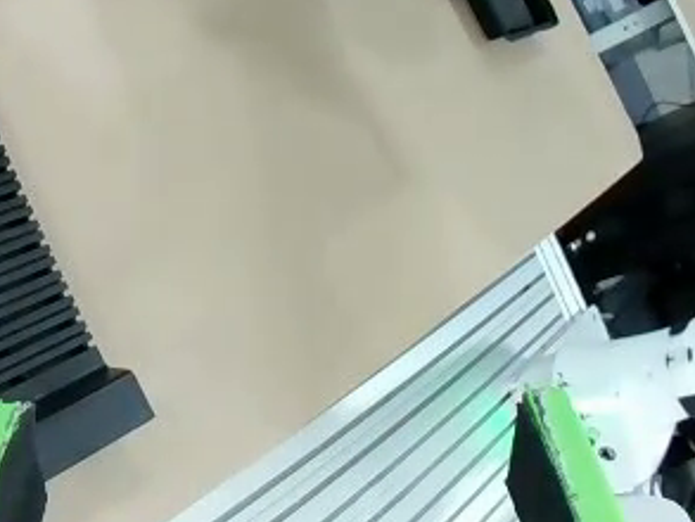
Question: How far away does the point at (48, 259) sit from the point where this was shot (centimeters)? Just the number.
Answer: 46.0

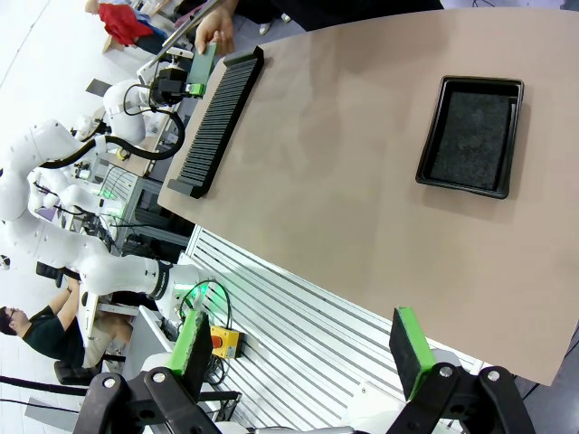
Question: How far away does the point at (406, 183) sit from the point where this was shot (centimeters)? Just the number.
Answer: 48.6

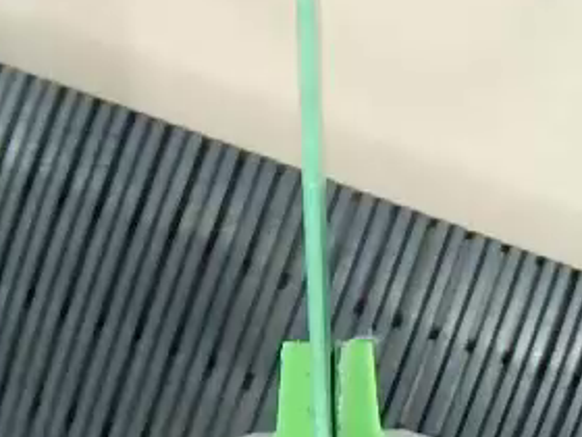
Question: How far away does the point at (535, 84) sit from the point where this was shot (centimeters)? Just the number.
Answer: 31.4

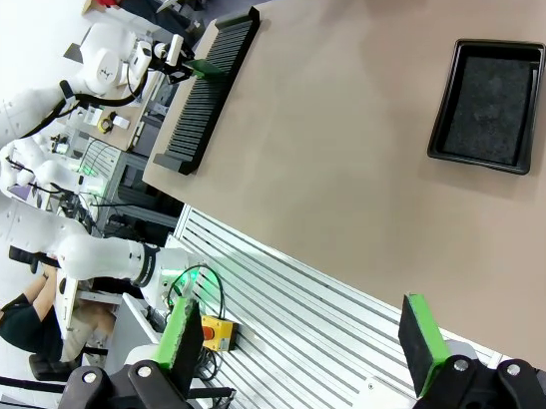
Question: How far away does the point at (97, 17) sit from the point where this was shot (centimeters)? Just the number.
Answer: 392.5

